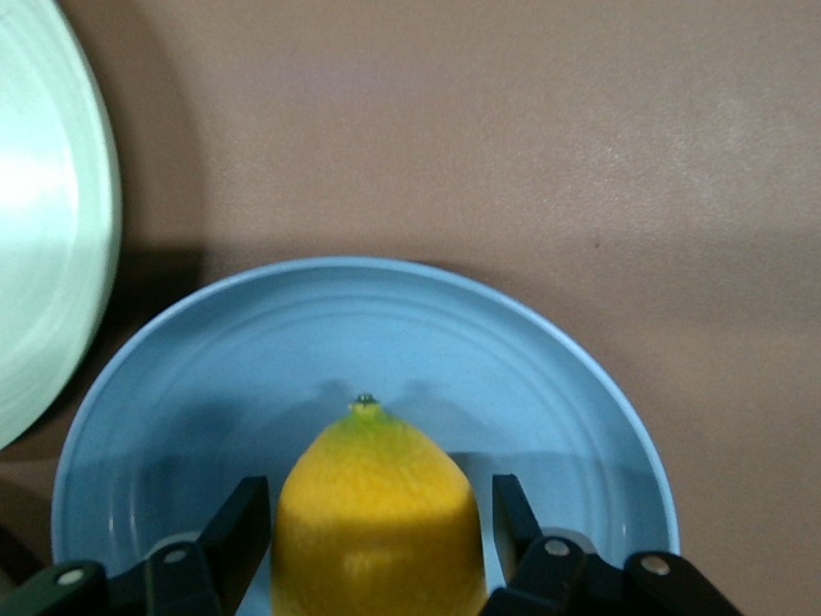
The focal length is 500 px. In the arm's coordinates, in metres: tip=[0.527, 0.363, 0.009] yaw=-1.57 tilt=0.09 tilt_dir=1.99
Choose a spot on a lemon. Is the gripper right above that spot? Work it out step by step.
Lemon: pixel (380, 513)
Where the gripper would land: (380, 490)
Gap right in the picture ≈ 0.007 m
Gap up in the picture ≈ 0.017 m, ignoring height (the point only appears below the landing spot because of the viewpoint)
Picture right, in the arm's axes = (cos(yaw), sin(yaw)) = (cos(-1.57), sin(-1.57)) = (0.001, -1.000)
Picture up, in the arm's axes = (-sin(yaw), cos(yaw)) = (1.000, 0.001)
Move = gap right · picture right + gap up · picture up = 0.007 · (0.001, -1.000) + 0.017 · (1.000, 0.001) = (0.017, -0.007) m
Target = tip + move = (0.527, 0.363) + (0.017, -0.007) = (0.544, 0.356) m
Distance to move = √(0.017² + (-0.007)²) = 0.018 m
Lined up (within 0.02 m)? 0.018 < 0.02, so yes
